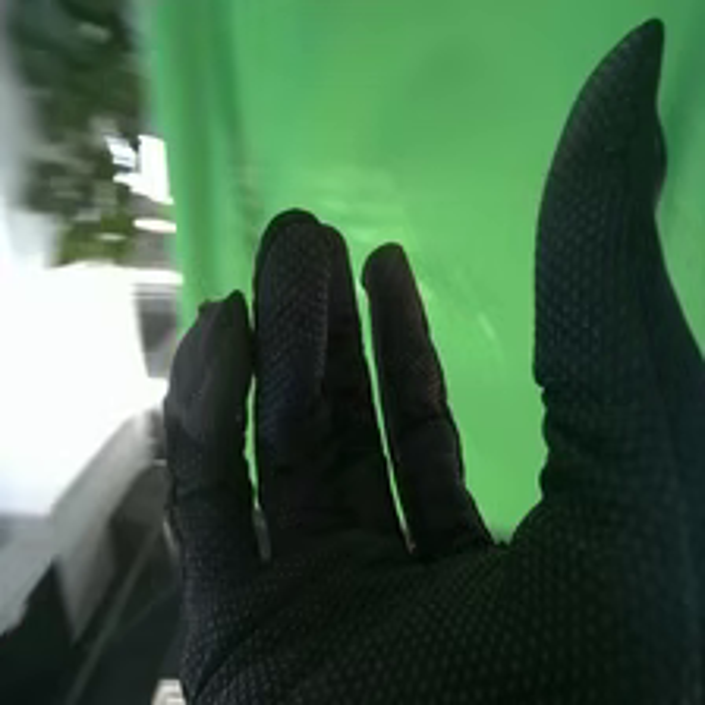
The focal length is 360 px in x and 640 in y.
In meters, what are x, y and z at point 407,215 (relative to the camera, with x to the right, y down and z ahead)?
(0.167, -0.245, 1.150)

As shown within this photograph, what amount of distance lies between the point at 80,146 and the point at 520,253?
275.9 cm

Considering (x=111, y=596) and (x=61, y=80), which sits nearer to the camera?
(x=61, y=80)

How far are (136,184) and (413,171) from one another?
238.7 centimetres

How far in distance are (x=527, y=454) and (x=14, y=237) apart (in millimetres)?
3066

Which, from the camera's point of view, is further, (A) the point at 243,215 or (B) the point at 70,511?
(B) the point at 70,511

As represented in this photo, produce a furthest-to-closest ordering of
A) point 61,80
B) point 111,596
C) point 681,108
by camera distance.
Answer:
point 111,596 → point 61,80 → point 681,108

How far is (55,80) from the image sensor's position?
7.282ft

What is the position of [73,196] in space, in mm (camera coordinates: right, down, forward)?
(-1936, -593, 2420)

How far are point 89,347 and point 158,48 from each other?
2337 millimetres

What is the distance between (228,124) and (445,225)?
719 millimetres

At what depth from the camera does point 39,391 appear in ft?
8.265

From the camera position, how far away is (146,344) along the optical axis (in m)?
3.251

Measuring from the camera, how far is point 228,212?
46.98 inches

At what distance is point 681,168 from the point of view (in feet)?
3.393

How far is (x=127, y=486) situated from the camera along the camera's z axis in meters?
3.245

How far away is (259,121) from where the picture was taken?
3.688 ft

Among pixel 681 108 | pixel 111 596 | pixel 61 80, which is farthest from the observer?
pixel 111 596

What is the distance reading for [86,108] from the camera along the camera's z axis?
2.328 m

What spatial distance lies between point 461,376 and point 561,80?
590mm

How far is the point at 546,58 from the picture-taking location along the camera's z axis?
3.285 ft

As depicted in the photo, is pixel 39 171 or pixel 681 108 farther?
pixel 39 171

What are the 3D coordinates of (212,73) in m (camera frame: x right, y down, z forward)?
(-0.449, -0.487, 1.107)
